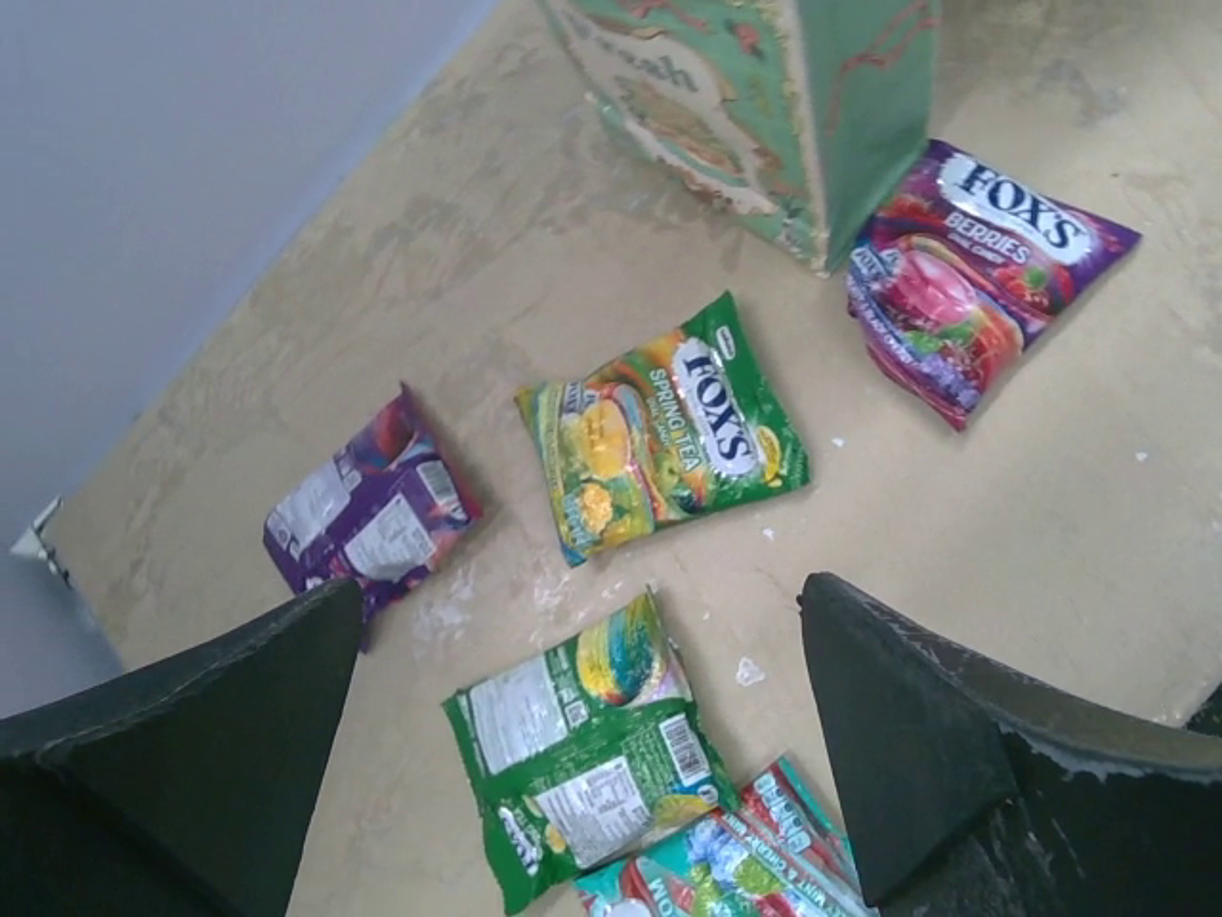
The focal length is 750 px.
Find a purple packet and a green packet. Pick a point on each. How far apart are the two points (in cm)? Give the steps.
Purple packet: at (388, 507), depth: about 51.0 cm
Green packet: at (587, 753), depth: about 42.9 cm
Gap across the image: about 19.7 cm
Depth gap = 51.0 - 42.9 = 8.1 cm
Distance = sqrt(gap across the image^2 + depth gap^2) = sqrt(19.7^2 + 8.1^2) = 21.3 cm
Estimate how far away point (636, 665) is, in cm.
43.9
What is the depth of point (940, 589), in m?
0.427
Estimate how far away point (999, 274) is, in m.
0.424
